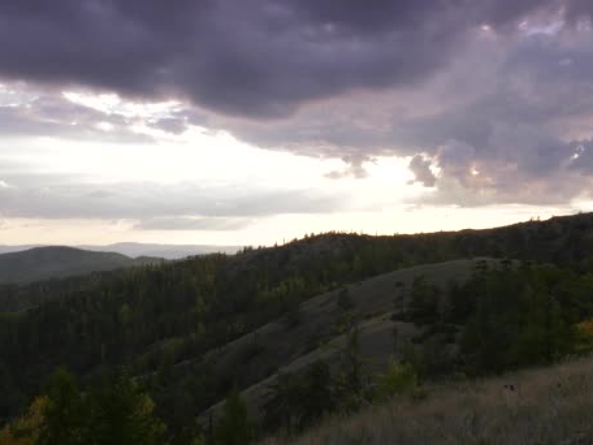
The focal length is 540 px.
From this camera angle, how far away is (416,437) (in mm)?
8723

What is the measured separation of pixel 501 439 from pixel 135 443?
20.3 metres

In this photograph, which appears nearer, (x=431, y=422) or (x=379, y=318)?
(x=431, y=422)

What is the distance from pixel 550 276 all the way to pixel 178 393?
153ft

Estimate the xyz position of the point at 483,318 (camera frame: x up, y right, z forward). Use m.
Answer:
(-6.69, 13.02, 38.78)

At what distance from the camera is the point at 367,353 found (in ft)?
169

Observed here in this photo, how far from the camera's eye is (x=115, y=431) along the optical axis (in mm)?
24267

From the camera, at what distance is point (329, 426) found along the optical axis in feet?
40.6

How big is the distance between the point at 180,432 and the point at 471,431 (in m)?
32.6

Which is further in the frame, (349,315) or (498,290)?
(349,315)

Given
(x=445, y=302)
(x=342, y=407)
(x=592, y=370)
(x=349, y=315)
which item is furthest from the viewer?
(x=349, y=315)

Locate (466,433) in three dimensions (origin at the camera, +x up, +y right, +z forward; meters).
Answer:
(-3.14, 2.51, 8.21)

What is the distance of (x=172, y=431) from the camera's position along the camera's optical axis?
40773mm

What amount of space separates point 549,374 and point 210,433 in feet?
105

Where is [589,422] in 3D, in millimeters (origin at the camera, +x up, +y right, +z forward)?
(-2862, 4193, 8024)

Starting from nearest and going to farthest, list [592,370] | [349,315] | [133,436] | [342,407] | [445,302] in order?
[592,370], [342,407], [133,436], [445,302], [349,315]

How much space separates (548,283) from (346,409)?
54730mm

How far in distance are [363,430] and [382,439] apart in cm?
115

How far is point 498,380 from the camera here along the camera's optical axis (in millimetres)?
17185

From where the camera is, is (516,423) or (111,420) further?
(111,420)

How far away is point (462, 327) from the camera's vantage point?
52662 mm

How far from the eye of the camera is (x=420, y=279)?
72.3m

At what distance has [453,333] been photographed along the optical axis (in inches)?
1944
